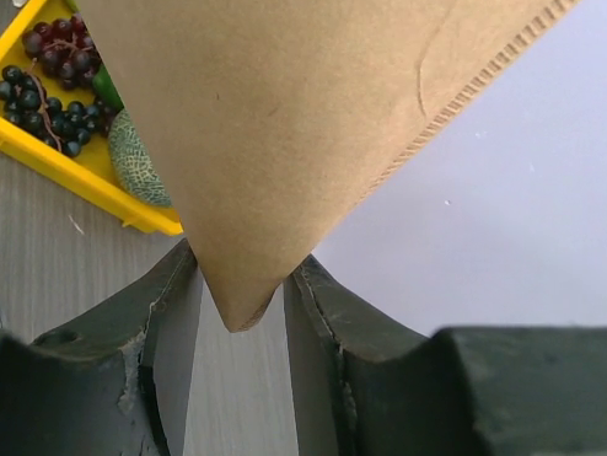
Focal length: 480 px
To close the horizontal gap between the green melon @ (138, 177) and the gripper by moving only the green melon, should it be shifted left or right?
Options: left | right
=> right
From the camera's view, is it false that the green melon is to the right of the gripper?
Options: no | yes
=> yes
